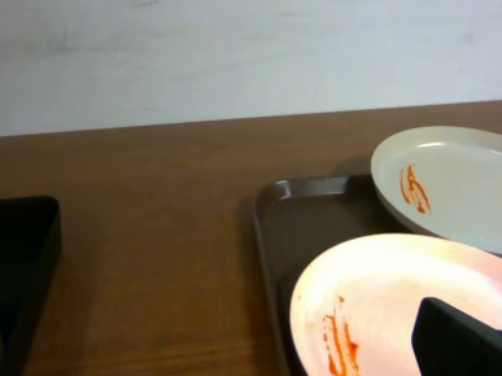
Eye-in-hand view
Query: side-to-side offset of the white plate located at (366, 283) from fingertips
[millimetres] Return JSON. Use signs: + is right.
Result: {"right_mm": 120}
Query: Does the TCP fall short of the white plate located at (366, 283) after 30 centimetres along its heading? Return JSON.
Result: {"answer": false}
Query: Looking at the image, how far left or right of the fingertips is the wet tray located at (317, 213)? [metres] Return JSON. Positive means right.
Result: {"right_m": 0.10}
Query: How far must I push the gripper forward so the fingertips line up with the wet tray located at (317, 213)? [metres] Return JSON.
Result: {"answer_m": 0.28}
